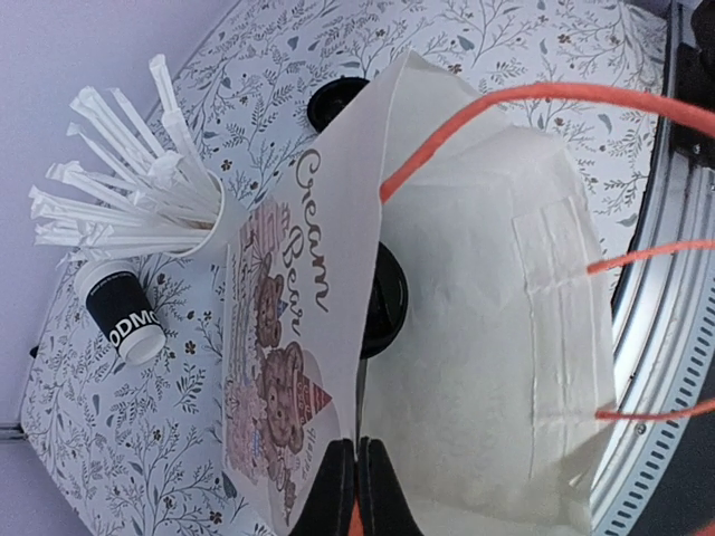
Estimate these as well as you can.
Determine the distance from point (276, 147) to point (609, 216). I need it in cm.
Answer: 38.9 cm.
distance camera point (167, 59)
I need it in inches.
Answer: 21.7 in.
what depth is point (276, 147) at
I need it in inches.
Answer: 17.8 in.
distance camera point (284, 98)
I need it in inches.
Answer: 18.6 in.
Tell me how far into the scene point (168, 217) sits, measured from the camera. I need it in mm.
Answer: 328 mm.
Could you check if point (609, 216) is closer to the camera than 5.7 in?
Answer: No.
